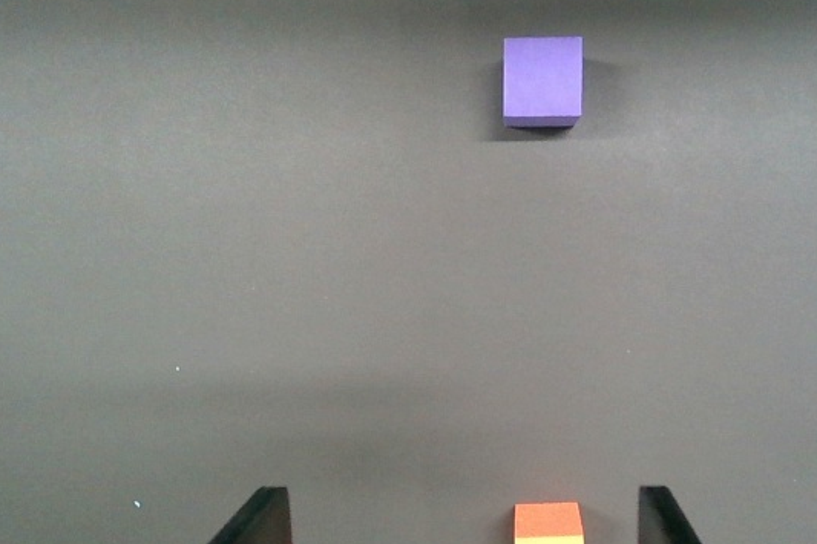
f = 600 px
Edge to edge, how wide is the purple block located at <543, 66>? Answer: about 6.1 centimeters
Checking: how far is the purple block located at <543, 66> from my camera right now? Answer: about 45.8 centimeters
